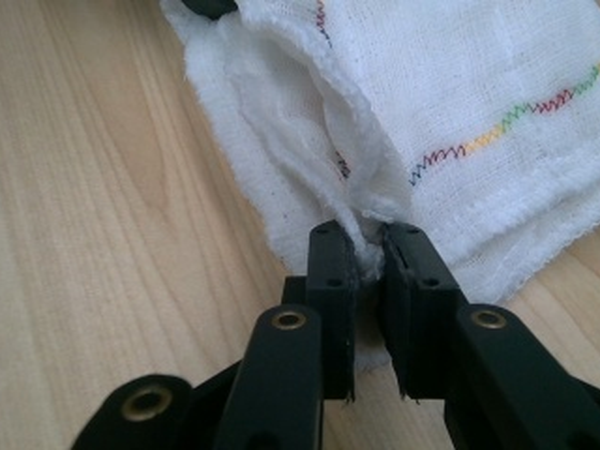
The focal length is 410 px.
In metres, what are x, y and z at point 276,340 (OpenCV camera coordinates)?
(-0.003, 0.017, 0.062)

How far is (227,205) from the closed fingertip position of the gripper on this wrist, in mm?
42

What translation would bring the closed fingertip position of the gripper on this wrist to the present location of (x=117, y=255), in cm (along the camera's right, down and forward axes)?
(-6.8, 0.2, 0.5)

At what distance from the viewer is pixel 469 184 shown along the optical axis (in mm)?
97

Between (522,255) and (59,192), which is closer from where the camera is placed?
(522,255)

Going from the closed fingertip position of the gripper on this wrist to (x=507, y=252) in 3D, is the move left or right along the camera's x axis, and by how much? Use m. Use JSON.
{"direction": "right", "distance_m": 0.034}

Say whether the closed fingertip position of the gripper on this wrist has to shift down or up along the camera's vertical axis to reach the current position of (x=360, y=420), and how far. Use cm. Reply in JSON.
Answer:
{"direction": "down", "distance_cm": 4.3}

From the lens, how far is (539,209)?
95mm

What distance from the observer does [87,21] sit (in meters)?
0.15

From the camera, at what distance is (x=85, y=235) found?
11.8cm

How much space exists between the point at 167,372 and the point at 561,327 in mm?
110

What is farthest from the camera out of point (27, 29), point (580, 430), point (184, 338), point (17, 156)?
point (27, 29)

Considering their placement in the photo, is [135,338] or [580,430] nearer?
[580,430]

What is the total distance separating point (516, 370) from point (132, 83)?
141 millimetres

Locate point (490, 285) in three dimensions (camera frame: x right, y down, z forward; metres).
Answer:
(0.046, 0.015, 0.095)

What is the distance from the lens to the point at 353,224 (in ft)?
0.30

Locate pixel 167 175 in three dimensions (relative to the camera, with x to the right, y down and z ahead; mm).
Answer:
(-40, -15, 128)

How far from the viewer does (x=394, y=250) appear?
3.22 inches

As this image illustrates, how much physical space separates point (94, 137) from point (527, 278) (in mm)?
136

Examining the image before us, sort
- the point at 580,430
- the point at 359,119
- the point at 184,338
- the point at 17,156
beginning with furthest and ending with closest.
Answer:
1. the point at 17,156
2. the point at 184,338
3. the point at 359,119
4. the point at 580,430

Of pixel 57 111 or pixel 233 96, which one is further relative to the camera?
pixel 57 111

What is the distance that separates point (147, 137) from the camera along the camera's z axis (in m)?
0.13

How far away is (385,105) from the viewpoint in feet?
0.33

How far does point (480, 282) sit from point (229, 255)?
6.7 cm

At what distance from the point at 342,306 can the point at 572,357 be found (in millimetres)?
85

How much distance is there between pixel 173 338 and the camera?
0.11 meters

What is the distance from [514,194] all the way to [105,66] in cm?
13.7
